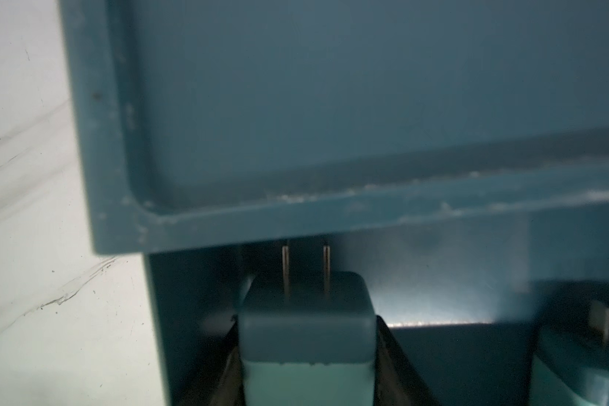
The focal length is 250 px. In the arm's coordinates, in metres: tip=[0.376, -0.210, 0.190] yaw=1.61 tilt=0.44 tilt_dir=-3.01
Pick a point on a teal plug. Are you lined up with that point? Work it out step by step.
Teal plug: at (304, 308)
Spot straight below the gripper: (301, 325)
Offset right in the image: about 0.002 m
Offset up in the image: about 0.019 m
Image right, in the arm's axes = (cos(yaw), sin(yaw)) = (cos(1.61), sin(1.61)) = (-0.039, 0.999)
Image up, in the arm's axes = (-sin(yaw), cos(yaw)) = (-0.999, -0.039)
Move = offset right * image right + offset up * image up = 0.002 * (-0.039, 0.999) + 0.019 * (-0.999, -0.039) = (-0.019, 0.001) m
Target = tip + move = (0.376, -0.210) + (-0.019, 0.001) = (0.357, -0.209) m
Length of the move = sqrt((-0.019)^2 + 0.001^2) = 0.019 m
Lined up (within 0.02 m)? 0.019 < 0.02, so yes
